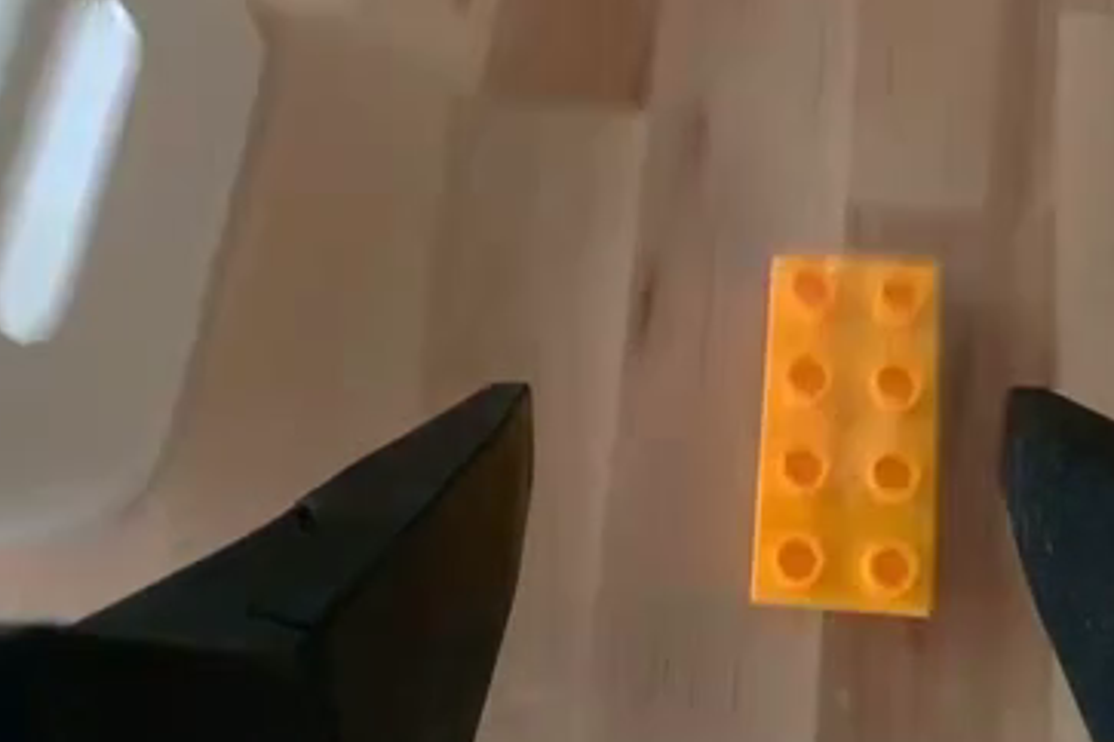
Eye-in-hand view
On which side should I place a label so it sits over the orange-yellow brick near (848, 433), right or left?
right

In a per-half count of items, which half's total, left or right, does the orange-yellow brick near (848, 433) not add to?
left

